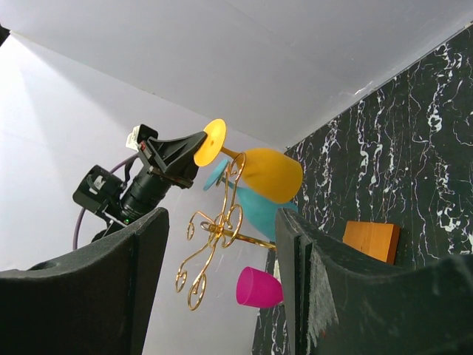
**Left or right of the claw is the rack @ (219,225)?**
Left.

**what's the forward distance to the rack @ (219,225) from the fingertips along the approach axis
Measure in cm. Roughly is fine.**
14 centimeters.

